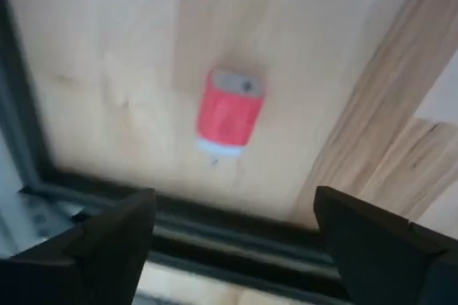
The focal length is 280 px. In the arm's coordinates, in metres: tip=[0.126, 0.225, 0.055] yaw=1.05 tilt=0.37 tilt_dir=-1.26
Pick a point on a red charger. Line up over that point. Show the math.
Red charger: pixel (233, 94)
Going straight down, the gripper lands at: (261, 117)
Gap right in the picture ≈ -0.012 m
Gap up in the picture ≈ 0.024 m
Picture right, in the arm's axes = (cos(yaw), sin(yaw)) = (cos(1.05), sin(1.05)) = (0.498, 0.867)
Picture up, in the arm's axes = (-sin(yaw), cos(yaw)) = (-0.867, 0.498)
Move = gap right · picture right + gap up · picture up = -0.012 · (0.498, 0.867) + 0.024 · (-0.867, 0.498) = (-0.027, 0.002) m
Target = tip + move = (0.126, 0.225) + (-0.027, 0.002) = (0.099, 0.227) m
Length of the move = √((-0.027)² + 0.002²) = 0.027 m
Lined up before moving (within 0.02 m)? 0.027 ≥ 0.02, so no
